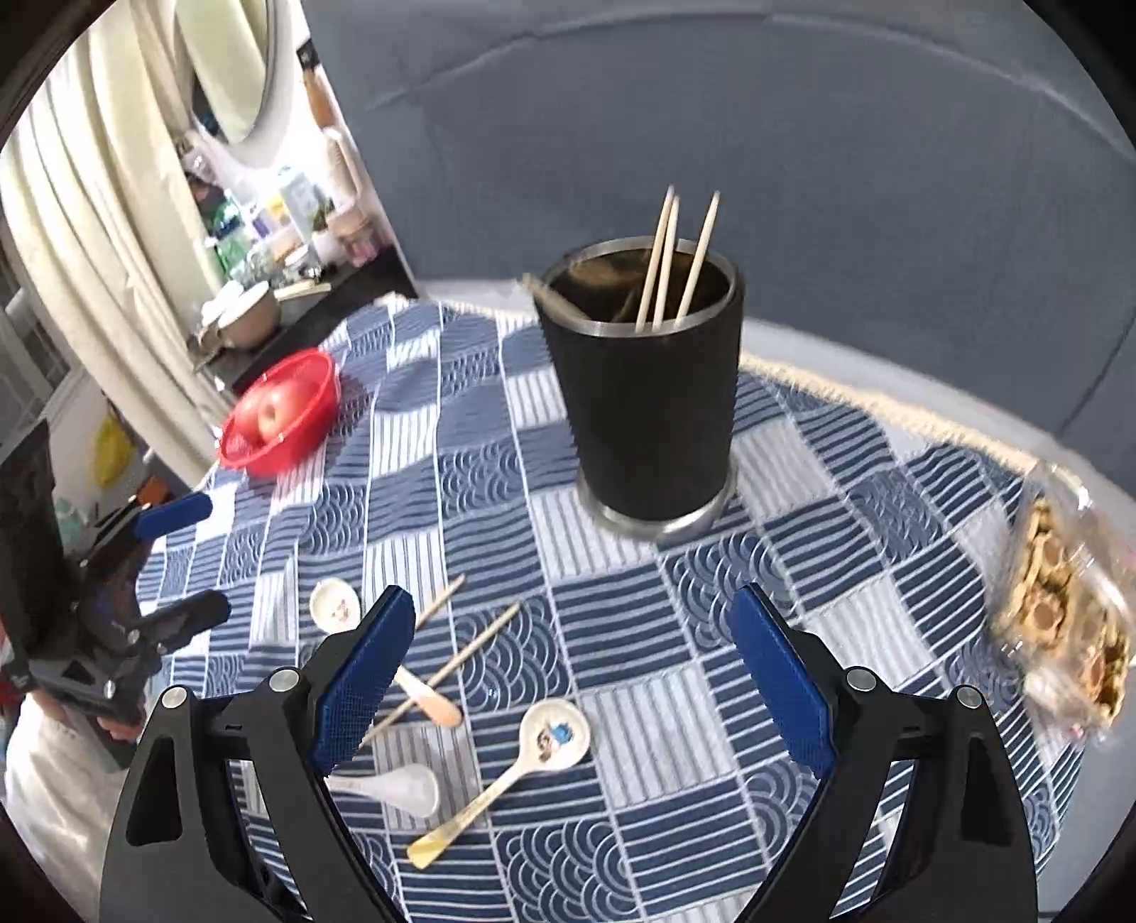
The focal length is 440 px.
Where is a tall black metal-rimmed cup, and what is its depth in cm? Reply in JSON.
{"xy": [647, 398], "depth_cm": 20.1}
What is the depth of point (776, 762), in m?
0.19
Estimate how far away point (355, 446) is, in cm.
40.1
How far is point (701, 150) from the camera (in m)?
0.28
